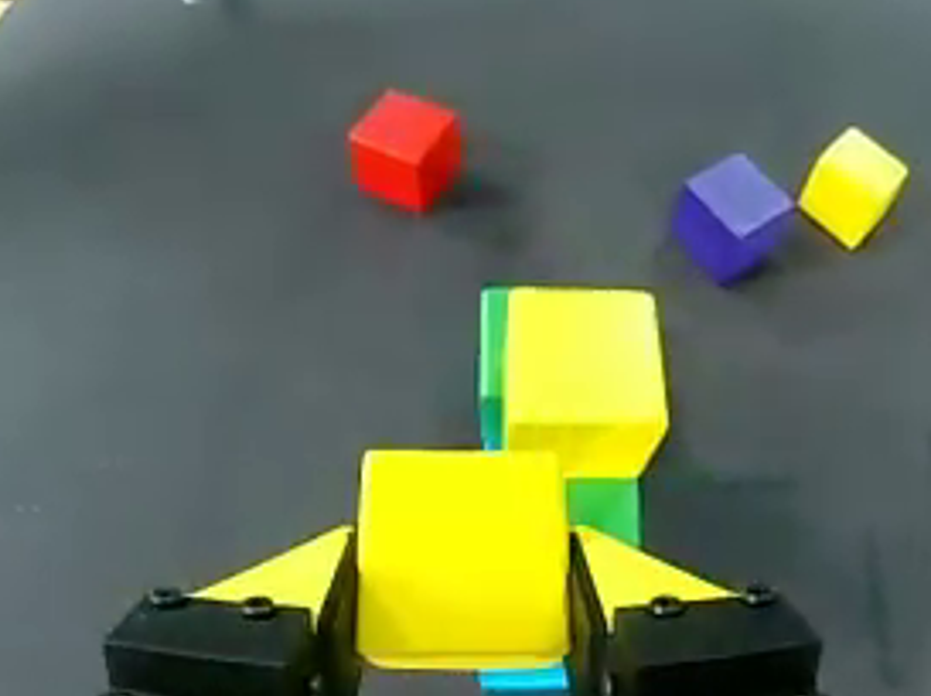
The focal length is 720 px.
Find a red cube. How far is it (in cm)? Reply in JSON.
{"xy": [404, 138], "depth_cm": 25.7}
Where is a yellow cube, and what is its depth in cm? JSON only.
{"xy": [584, 353], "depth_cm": 13.7}
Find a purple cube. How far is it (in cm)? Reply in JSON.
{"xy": [728, 216], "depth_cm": 23.9}
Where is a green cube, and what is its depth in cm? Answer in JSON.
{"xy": [608, 506], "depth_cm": 14.9}
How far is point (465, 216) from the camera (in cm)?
27.3
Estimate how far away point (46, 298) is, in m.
0.247
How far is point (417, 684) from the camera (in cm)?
17.5
